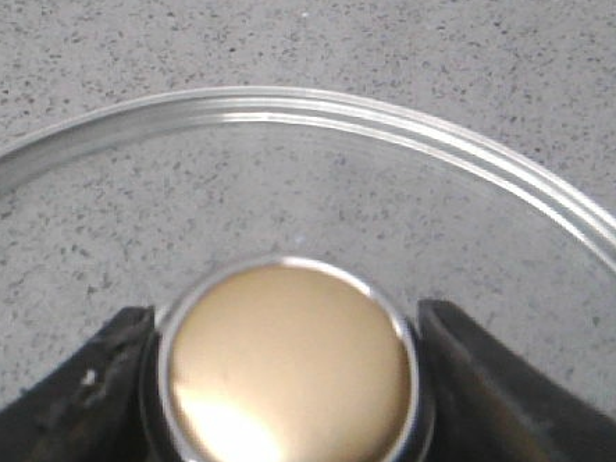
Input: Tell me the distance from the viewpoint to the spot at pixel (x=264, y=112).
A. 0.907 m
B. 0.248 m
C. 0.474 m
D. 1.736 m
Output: B
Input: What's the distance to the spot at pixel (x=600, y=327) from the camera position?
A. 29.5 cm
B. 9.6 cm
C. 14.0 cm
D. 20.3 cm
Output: D
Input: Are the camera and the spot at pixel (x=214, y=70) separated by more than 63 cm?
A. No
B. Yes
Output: A
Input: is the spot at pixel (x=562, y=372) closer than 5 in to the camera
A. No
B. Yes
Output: A
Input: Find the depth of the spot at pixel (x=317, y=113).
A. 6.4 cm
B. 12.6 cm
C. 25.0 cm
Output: C
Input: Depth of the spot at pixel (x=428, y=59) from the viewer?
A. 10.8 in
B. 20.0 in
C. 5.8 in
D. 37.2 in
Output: A
